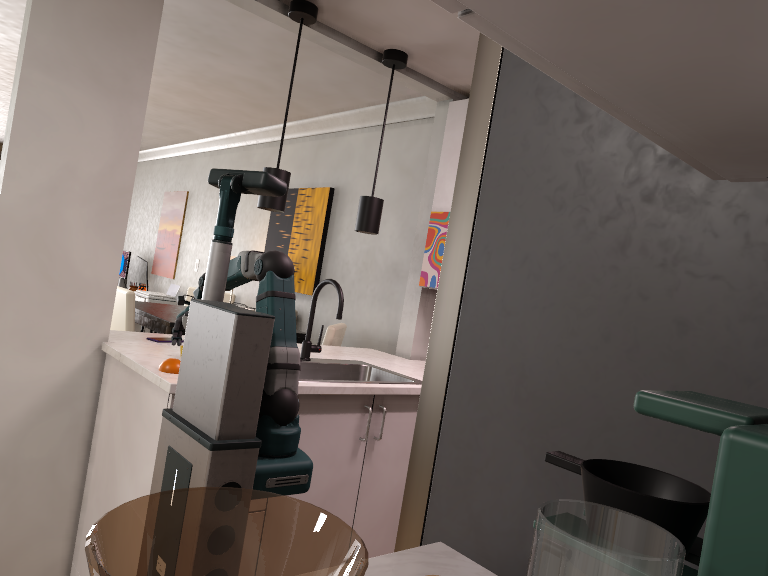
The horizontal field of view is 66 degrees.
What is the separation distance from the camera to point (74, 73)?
2.004m

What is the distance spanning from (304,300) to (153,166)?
11.980 feet

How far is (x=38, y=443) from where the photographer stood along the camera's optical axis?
6.745ft

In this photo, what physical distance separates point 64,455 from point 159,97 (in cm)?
303.4

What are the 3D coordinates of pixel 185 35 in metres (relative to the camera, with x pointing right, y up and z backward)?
(-1.013, 1.289, -3.025)

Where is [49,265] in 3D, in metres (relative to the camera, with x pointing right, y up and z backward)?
(-1.139, 0.077, -2.018)

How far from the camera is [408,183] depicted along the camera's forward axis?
11.411 feet

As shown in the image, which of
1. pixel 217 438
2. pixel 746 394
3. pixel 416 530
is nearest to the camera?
pixel 746 394

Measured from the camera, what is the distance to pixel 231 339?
1.211 meters

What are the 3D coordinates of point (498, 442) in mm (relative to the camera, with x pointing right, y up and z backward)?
(176, -238, -911)

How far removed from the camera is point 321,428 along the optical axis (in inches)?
80.97

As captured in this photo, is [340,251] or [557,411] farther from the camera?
[340,251]

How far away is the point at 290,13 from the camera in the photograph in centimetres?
244.7

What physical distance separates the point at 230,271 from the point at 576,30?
54.39 inches

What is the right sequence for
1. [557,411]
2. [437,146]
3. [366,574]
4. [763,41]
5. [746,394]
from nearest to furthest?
[763,41] → [746,394] → [366,574] → [557,411] → [437,146]

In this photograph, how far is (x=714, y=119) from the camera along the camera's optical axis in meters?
0.461

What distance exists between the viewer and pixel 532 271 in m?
0.903

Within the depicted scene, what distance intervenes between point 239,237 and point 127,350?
9.857 ft

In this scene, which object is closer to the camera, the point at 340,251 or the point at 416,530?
the point at 416,530

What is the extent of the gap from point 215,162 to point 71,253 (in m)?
3.650

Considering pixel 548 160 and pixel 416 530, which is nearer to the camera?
pixel 548 160

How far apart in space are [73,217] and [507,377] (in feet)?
5.717

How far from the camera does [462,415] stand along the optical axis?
0.970m
